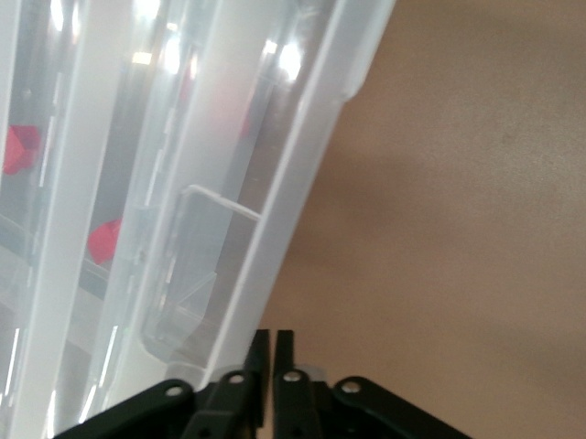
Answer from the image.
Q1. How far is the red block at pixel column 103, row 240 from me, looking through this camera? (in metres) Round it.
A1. 0.21

